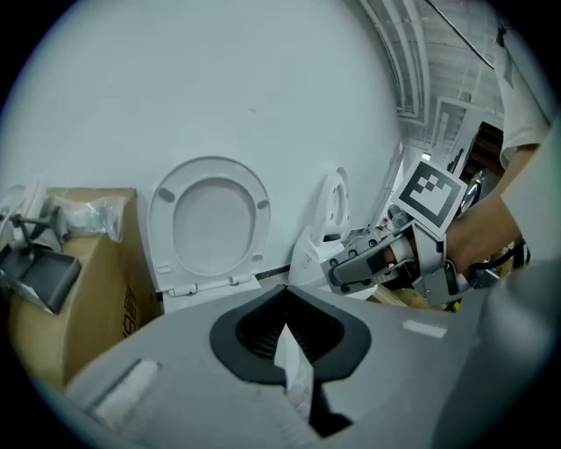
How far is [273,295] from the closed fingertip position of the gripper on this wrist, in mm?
28

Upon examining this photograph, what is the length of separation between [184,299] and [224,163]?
1.467 feet

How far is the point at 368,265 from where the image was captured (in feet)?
0.428

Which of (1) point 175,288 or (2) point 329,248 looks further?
(2) point 329,248

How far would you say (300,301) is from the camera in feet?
0.271

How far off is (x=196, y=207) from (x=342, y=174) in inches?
38.74

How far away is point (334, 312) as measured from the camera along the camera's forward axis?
6.2 centimetres

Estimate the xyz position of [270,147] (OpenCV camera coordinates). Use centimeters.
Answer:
(-5.3, -36.1, 58.9)

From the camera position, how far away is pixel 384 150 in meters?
1.492

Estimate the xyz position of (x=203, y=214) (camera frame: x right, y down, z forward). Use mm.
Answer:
(-213, -21, 332)

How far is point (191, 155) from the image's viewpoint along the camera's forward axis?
0.411 metres

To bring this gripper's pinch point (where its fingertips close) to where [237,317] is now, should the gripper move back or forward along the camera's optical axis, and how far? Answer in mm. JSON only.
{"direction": "back", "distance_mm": 50}

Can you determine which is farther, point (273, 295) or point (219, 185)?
point (219, 185)

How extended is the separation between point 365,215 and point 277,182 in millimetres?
2117

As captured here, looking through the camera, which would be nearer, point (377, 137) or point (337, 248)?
point (337, 248)

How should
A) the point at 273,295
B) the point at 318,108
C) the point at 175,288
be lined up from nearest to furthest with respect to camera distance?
the point at 273,295, the point at 175,288, the point at 318,108

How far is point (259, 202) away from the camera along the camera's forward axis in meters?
0.412

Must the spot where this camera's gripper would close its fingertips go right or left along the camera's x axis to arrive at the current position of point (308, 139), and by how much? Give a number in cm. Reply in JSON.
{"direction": "right", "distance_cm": 14.9}

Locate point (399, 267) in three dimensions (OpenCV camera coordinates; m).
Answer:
(0.134, 0.052, 0.116)

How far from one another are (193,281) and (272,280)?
818mm

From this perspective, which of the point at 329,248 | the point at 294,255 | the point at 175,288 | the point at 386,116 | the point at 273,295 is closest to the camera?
the point at 273,295

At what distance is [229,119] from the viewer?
16.76 inches

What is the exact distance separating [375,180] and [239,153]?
6.684ft

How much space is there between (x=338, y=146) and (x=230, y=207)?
93.7 centimetres

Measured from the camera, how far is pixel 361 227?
7.466 ft

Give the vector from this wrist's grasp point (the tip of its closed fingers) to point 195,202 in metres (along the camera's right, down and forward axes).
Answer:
(-0.231, -0.105, 0.197)

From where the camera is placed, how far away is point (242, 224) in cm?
41.5
